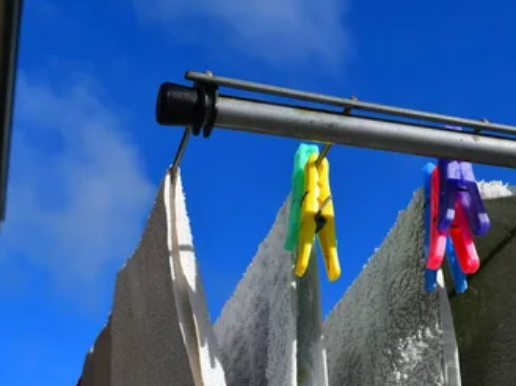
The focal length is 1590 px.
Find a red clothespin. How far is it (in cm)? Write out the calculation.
Location: (454, 217)
Opposite edges: (452, 162), (461, 270)
Size in pixels = sqrt((461 - 452)^2 + (270 - 162)^2) = 108 px
Actual size: about 6.1 cm
Distance = focal length * actual size / size in pixels = 1590 * 6.1 / 108 = 89.8 cm
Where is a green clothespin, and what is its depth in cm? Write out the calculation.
Location: (297, 195)
Opposite edges: (289, 251), (305, 143)
Size in pixels = sqrt((305 - 289)^2 + (251 - 143)^2) = 109 px
Actual size: about 6.3 cm
Distance = focal length * actual size / size in pixels = 1590 * 6.3 / 109 = 91.9 cm
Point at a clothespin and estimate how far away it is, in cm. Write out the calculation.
Location: (316, 215)
Opposite edges: (311, 146), (328, 280)
Size in pixels = sqrt((328 - 311)^2 + (280 - 146)^2) = 135 px
Actual size: about 7.5 cm
Distance = focal length * actual size / size in pixels = 1590 * 7.5 / 135 = 88.3 cm
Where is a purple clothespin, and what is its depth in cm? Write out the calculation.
Location: (460, 198)
Opposite edges: (447, 160), (476, 236)
Size in pixels = sqrt((476 - 447)^2 + (236 - 160)^2) = 81 px
Actual size: about 4.5 cm
Distance = focal length * actual size / size in pixels = 1590 * 4.5 / 81 = 88.3 cm
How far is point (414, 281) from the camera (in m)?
0.918
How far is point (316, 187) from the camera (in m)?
0.892
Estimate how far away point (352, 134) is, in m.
0.850
